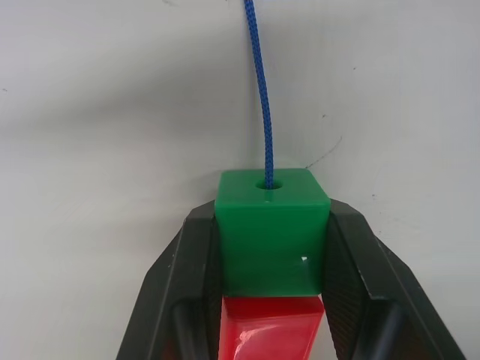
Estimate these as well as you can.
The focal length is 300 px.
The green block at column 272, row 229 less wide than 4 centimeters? Yes.
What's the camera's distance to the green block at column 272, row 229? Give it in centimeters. It's about 7.5 centimeters away.
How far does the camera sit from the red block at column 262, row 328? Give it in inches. Close to 3.4 inches.
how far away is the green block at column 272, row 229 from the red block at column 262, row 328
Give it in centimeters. About 3.4 centimeters, straight-line.
